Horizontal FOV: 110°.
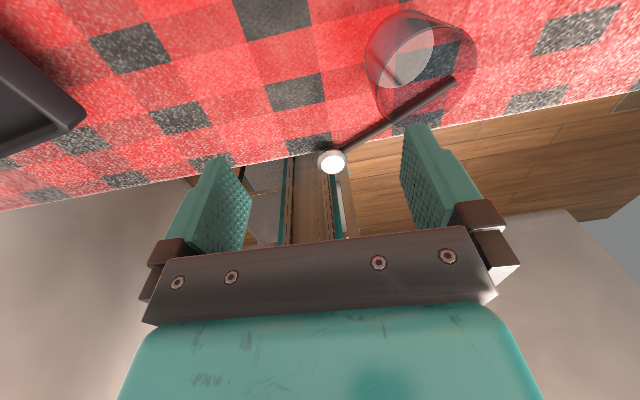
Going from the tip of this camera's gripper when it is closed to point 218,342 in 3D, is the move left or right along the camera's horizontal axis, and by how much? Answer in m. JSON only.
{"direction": "left", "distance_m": 0.023}

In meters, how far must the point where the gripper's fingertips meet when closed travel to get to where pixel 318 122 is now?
0.224

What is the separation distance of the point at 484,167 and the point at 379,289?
171.8 cm

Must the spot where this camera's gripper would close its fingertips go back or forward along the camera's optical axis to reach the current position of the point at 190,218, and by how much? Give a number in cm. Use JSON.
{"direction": "back", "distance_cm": 3.5}

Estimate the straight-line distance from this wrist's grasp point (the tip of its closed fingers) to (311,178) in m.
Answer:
0.797

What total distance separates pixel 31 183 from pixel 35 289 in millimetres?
519

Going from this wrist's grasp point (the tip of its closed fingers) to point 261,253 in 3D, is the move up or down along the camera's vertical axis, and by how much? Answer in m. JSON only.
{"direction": "down", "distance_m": 0.035}

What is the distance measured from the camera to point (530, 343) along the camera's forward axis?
52.59 inches

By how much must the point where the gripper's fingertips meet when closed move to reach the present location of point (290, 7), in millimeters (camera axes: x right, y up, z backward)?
(-29, 180, -102)

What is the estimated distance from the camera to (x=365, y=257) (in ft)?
0.207

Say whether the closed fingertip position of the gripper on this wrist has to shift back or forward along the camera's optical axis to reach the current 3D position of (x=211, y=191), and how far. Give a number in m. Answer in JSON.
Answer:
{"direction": "back", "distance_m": 0.023}

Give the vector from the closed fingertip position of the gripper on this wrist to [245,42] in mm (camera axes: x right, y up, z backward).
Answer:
(-82, 159, -123)

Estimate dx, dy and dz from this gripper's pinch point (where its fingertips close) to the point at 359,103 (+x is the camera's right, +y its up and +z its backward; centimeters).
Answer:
(5.7, 11.6, -18.4)

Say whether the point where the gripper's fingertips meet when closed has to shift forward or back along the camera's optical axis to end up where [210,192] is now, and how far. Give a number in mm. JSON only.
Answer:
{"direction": "back", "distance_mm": 24}

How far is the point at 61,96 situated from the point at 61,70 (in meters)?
0.061

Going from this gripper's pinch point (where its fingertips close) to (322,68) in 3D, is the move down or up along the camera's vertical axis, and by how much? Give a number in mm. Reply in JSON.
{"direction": "up", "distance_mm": 144}

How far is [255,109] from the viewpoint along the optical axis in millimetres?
312

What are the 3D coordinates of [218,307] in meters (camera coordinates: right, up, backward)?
(-0.028, -0.030, -0.062)

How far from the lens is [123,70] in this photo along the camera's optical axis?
0.878 ft

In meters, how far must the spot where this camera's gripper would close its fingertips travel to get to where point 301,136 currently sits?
0.235
